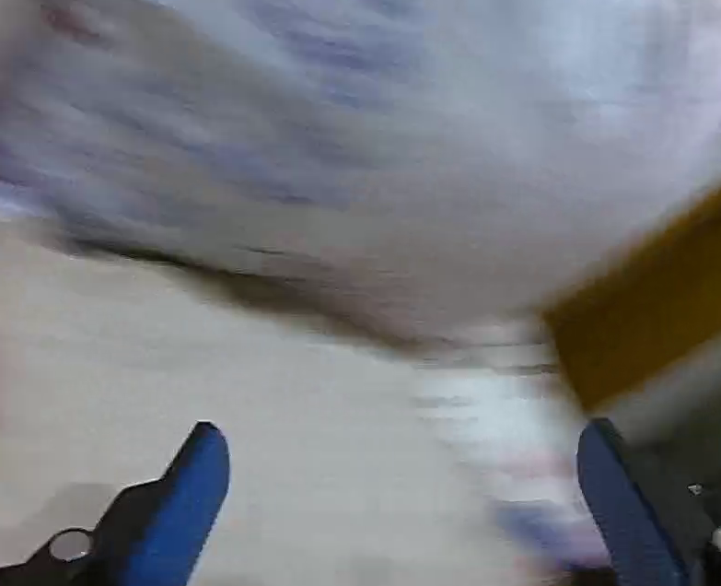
1. Between the surface at (141,343) and the surface at (630,210), which is at greater depth?
The surface at (630,210)
2. Determine whether the surface at (470,300) is positioned at a distance of less than 21 cm from the camera.
No
3. What depth does the camera see the surface at (647,10) at?
~21.8 cm
4. Is the gap between the camera and the surface at (244,337) smaller than 70 cm?
Yes
5. Quick one: depth of the surface at (513,341)?
~56.7 cm
6. I'd like the distance from the camera to the surface at (582,201).
~28.7 cm
